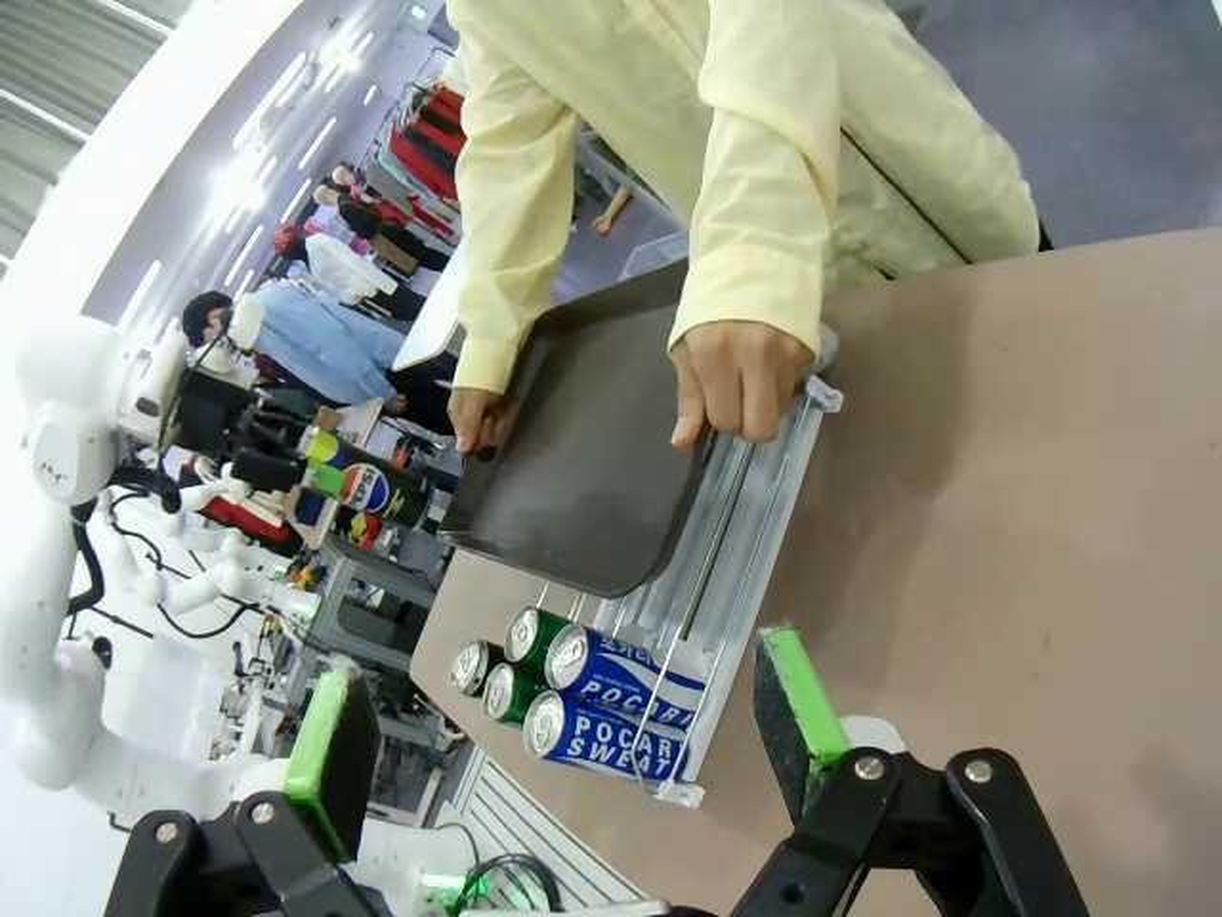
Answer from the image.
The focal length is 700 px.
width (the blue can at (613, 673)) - 5 centimetres
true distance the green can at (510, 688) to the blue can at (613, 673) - 10 centimetres
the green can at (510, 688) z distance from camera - 56 centimetres
